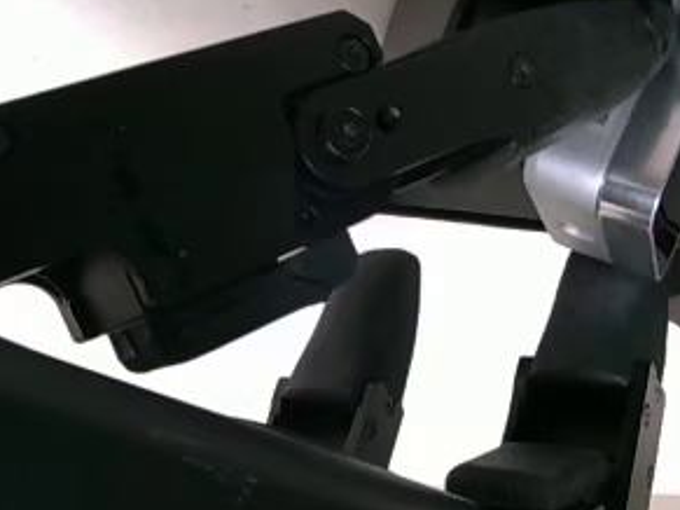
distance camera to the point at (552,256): 28.7 cm.
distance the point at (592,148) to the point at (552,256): 16.0 cm.
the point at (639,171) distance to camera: 12.6 cm.
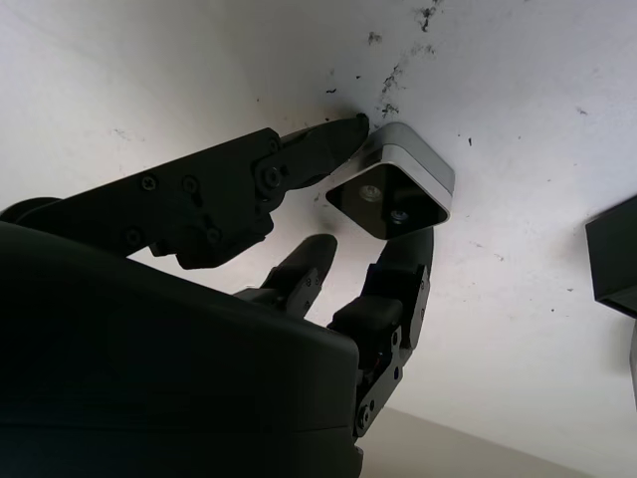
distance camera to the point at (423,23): 12.3 cm.
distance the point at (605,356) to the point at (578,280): 11.6 cm.
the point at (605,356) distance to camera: 28.5 cm.
